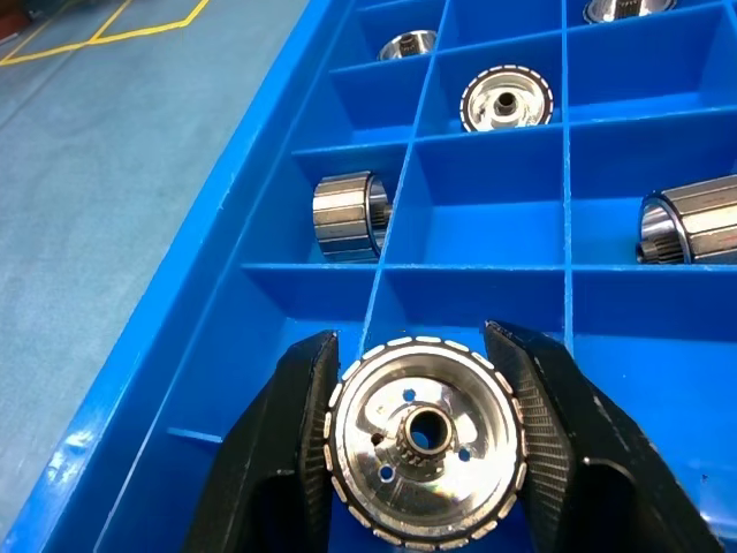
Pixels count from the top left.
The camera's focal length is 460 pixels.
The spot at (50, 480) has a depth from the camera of 4.0 inches.
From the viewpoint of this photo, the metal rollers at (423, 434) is 3.4 inches away.
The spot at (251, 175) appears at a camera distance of 6.4 inches.
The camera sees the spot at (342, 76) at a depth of 8.3 inches.
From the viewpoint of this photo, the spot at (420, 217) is 6.9 inches away.
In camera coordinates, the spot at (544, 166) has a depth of 6.5 inches.
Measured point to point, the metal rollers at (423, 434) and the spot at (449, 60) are 6.5 inches apart.
